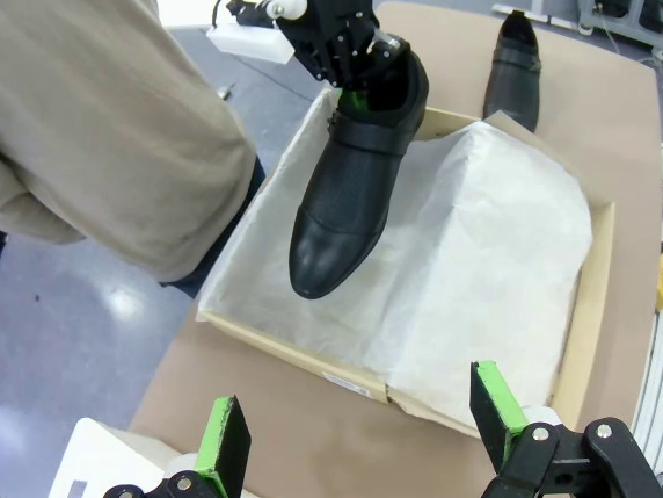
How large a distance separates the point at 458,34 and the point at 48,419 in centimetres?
217.8

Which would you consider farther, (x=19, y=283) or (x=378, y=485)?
(x=19, y=283)

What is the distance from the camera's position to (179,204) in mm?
620

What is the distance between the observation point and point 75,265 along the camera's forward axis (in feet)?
6.18

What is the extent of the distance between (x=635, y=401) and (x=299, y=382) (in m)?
0.43

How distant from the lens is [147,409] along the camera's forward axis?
51.1cm

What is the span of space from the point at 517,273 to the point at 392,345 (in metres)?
0.17

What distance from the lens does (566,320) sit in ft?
1.49

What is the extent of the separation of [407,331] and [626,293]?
33.1 centimetres

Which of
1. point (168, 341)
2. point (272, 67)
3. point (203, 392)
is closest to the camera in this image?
point (203, 392)

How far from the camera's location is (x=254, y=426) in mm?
479

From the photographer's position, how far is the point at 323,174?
385 mm

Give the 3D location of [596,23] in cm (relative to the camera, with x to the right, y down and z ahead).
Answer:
(145.7, -123.5, 174.8)

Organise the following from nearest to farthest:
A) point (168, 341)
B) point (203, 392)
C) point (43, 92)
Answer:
point (43, 92) → point (203, 392) → point (168, 341)

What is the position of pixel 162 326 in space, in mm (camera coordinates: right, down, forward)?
(-703, 323, 1641)

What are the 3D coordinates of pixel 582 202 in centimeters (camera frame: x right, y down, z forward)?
(32.2, -6.0, 47.3)

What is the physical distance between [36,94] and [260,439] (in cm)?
48.3

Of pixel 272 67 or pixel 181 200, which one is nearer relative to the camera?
pixel 181 200

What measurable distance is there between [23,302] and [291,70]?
193.3 centimetres

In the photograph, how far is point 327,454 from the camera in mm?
450

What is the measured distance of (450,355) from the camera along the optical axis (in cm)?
38.3

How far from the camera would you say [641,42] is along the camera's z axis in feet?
5.71
